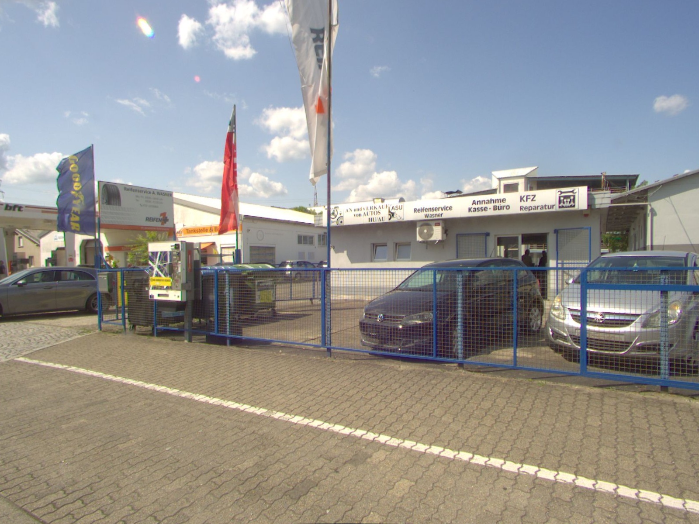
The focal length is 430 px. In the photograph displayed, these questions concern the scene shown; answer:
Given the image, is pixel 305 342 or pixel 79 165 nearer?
pixel 305 342

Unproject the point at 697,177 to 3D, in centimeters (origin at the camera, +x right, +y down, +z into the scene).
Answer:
(2142, -500, 2683)

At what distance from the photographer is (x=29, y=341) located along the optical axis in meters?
8.21

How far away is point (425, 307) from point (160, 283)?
16.3ft

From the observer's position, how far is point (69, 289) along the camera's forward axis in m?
12.4

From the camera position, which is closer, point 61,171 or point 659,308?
point 659,308

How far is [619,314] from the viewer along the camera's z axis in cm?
522

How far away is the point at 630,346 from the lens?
200 inches

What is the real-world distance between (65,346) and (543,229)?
12.8 m

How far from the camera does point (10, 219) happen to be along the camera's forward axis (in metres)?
27.7

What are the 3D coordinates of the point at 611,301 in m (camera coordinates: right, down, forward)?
(3.27, 0.47, 5.38)

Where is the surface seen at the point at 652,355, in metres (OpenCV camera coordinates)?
(3.20, 0.95, 4.57)

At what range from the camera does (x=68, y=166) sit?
16.7 meters

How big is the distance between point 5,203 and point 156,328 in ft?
76.6

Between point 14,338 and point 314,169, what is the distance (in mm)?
7064

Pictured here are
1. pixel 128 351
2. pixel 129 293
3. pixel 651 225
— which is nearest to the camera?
pixel 128 351

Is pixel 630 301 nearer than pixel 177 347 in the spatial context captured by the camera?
Yes

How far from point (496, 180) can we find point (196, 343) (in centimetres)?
7521

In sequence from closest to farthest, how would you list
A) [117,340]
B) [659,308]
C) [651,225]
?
[659,308]
[117,340]
[651,225]

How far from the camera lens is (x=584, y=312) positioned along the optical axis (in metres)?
4.59

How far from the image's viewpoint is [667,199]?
1086 inches

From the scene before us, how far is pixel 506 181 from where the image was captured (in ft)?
245

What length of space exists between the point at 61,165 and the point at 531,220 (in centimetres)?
1724
